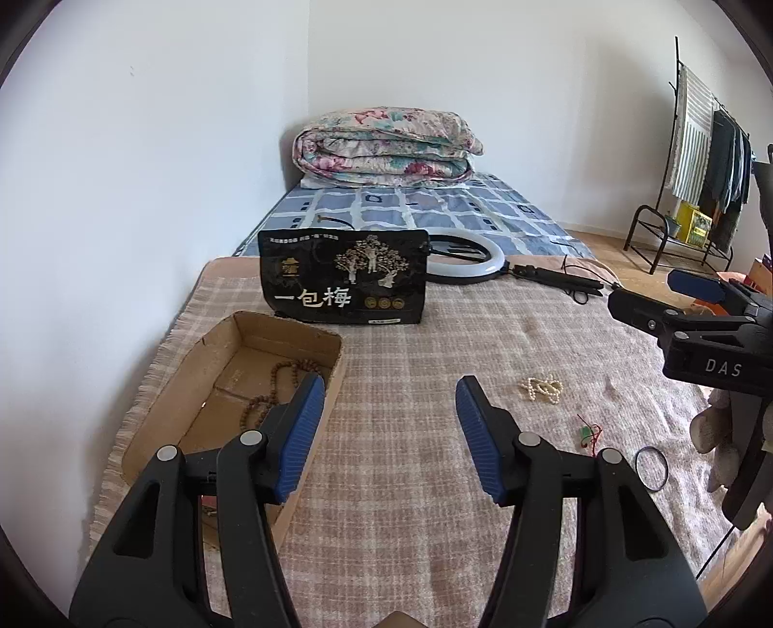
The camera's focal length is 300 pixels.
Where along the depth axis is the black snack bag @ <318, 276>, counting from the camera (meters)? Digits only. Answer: 0.40
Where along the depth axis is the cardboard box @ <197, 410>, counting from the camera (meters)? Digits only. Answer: 0.29
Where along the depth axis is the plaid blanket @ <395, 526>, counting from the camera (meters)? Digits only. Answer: 0.22
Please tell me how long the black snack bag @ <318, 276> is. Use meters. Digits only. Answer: 0.23
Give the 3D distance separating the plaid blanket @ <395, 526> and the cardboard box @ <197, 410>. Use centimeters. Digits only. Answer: 26
